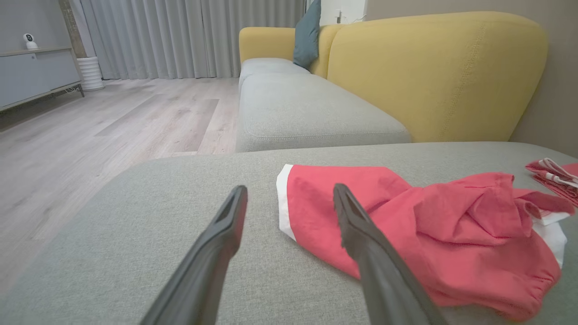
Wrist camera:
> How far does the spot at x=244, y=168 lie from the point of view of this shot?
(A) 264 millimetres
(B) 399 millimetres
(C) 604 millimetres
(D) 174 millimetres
B
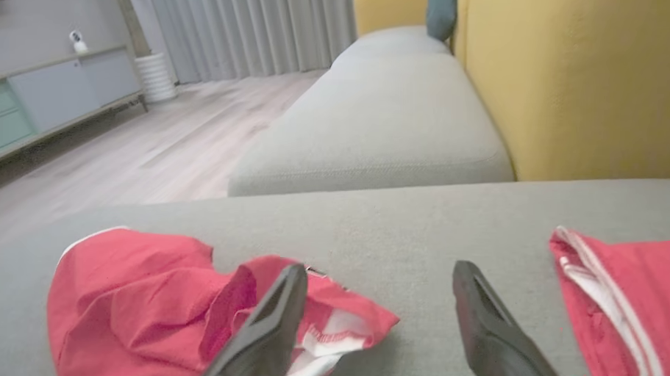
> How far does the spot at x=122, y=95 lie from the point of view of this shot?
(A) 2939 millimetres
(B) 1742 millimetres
A
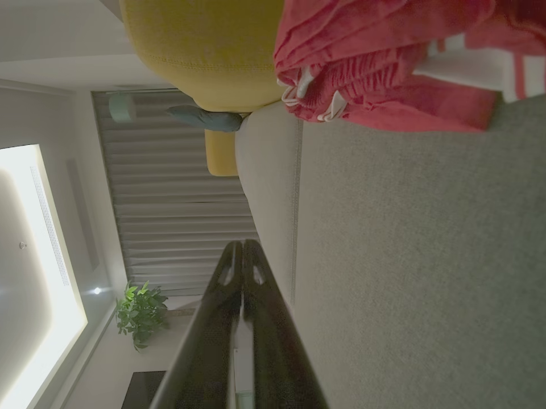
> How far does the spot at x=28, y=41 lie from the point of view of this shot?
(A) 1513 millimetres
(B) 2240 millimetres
A
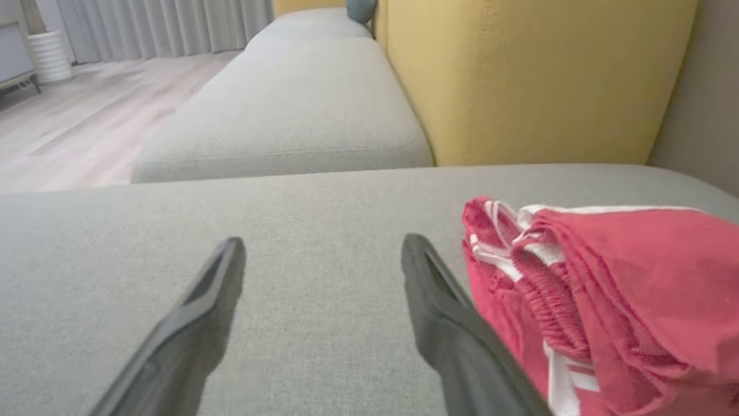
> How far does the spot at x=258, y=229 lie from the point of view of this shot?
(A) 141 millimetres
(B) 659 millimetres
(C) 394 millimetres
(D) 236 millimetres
C
